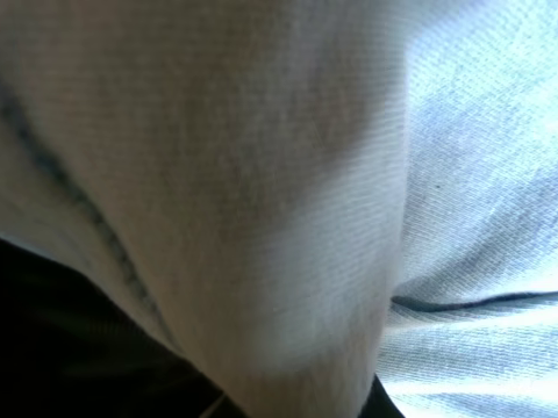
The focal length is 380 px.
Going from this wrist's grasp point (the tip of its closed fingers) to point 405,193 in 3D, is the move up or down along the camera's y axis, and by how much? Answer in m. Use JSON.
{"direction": "up", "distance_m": 0.037}

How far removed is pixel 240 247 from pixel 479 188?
0.052 metres

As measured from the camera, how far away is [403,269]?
0.089 meters

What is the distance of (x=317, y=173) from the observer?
0.069 metres

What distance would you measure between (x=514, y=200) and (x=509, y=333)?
44 mm

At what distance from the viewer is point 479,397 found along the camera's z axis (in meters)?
0.111

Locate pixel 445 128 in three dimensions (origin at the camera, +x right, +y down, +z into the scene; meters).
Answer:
(0.034, -0.016, 0.073)

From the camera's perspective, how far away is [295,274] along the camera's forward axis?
0.073 meters

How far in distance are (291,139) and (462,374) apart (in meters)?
0.089

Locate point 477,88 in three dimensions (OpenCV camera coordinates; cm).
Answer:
(3.8, -2.3, 6.8)

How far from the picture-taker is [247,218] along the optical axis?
7.1 cm

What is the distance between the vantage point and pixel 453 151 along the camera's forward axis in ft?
0.246

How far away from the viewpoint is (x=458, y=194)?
0.257 ft

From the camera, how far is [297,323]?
7.4 cm

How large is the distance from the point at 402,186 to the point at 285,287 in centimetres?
3.2

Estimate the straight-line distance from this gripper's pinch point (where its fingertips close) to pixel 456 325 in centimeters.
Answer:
4.2

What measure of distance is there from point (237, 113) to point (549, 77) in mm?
57

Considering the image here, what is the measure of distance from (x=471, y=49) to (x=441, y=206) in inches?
1.26

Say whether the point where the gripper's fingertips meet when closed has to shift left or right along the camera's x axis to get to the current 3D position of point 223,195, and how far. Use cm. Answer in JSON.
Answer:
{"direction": "left", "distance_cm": 1.7}

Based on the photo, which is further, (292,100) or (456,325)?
(456,325)

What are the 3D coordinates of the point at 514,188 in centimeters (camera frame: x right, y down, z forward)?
(5.1, -0.4, 7.7)

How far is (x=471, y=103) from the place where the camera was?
7.0cm

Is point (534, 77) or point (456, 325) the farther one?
point (456, 325)

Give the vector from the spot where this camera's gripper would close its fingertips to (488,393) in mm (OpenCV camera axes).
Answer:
(56, 22, 13)
